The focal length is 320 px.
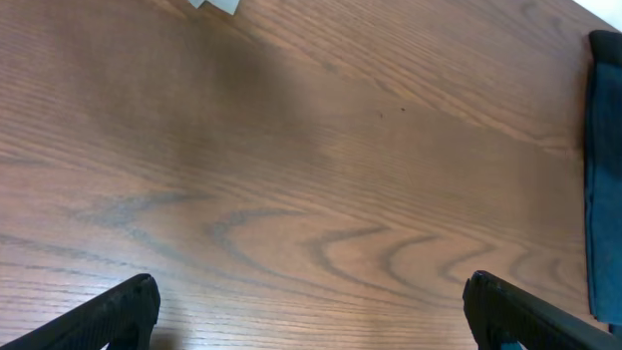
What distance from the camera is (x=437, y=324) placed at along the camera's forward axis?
419 mm

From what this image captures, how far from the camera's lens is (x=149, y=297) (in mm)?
91

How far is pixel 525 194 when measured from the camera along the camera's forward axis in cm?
52.4

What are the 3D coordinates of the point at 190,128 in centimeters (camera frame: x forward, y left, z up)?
(33.1, 12.3, 4.8)

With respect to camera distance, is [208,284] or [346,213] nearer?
[208,284]

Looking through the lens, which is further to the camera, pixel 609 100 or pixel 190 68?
pixel 609 100

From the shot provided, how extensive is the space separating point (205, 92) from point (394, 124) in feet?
0.795

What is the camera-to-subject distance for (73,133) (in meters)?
0.291

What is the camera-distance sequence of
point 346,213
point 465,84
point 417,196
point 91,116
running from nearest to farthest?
point 91,116, point 346,213, point 417,196, point 465,84

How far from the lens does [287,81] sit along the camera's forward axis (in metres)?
0.380

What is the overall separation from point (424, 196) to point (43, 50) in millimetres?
446

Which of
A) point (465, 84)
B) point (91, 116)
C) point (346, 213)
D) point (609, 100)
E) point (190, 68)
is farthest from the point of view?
point (609, 100)

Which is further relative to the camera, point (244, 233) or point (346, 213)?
point (346, 213)

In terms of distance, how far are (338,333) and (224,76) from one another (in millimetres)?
313

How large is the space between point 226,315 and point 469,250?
34.2cm

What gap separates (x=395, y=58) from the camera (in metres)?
0.450

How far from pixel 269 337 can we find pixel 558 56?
2.323ft

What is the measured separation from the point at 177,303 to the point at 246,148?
168mm

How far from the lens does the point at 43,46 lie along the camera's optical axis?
29.0 centimetres

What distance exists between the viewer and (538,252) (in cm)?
51.9

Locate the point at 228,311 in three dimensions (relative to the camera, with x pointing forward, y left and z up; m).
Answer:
(0.323, 0.082, -0.137)

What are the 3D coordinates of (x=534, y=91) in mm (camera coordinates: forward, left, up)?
(569, -398, 149)

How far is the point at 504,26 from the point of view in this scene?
1.827 ft
